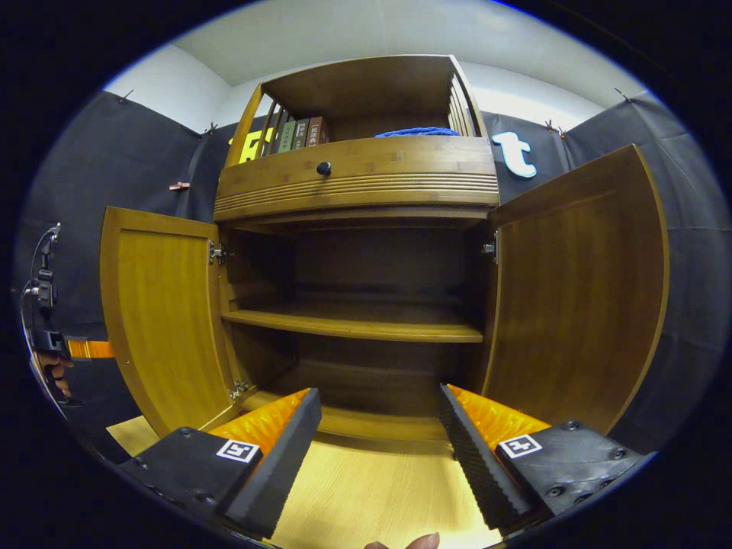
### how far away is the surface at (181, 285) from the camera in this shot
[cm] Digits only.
35.2

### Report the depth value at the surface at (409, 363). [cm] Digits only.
73.4

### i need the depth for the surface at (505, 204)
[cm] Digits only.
27.9

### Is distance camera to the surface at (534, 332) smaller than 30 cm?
yes

